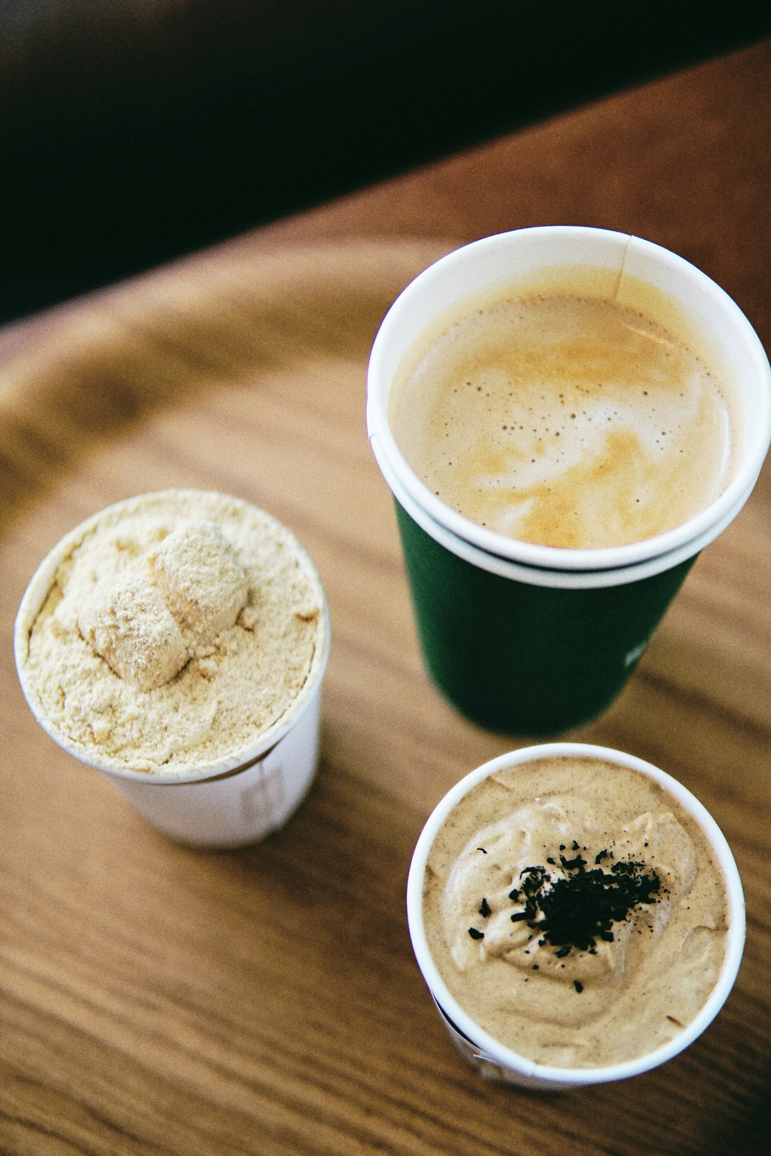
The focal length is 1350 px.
> For the paper cup with yellow powder seen at (182, 660), is its width over 15 centimeters?
(A) No (B) Yes
A
> Camera distance of the white paper cup seen at (215, 783)?
(A) 16.1 centimeters (B) 22.7 centimeters (C) 32.0 centimeters
C
> the white cup rim seen at (472, 1024) how wide
(A) 21.9 centimeters (B) 7.4 centimeters (C) 4.3 centimeters (D) 12.8 centimeters
B
> To grasp the latte in cup seen at (569, 412), what opening width is needed?
(A) 8.5 centimeters (B) 34.2 centimeters (C) 17.1 centimeters
A
> How wide do my fingers need to spread to hold the white paper cup seen at (215, 783)?
(A) 3.4 centimeters (B) 1.6 centimeters (C) 7.1 centimeters
C
